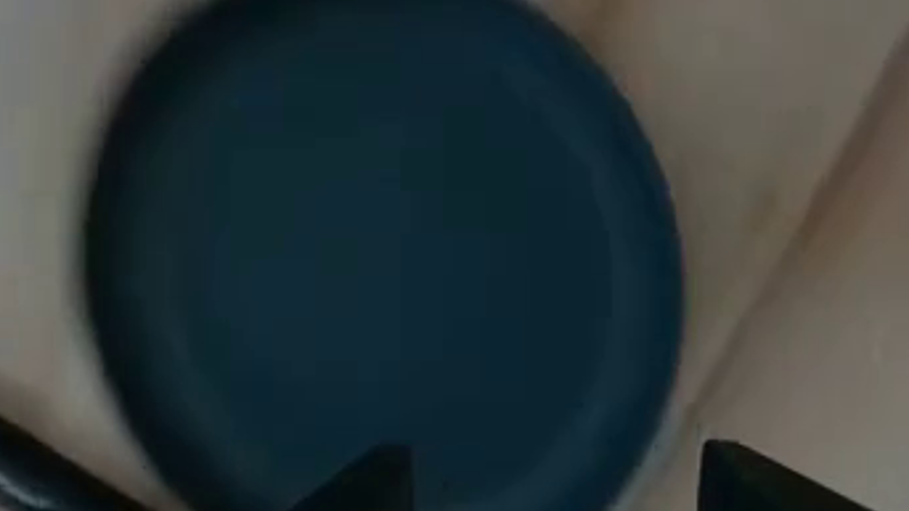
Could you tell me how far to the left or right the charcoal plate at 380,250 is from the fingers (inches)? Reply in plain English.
To line the gripper up with the charcoal plate at 380,250, it needs to move 1.8in to the left.
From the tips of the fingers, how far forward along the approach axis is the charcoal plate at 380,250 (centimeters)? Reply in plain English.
The axial distance from the jaws to the charcoal plate at 380,250 is 16.3cm.
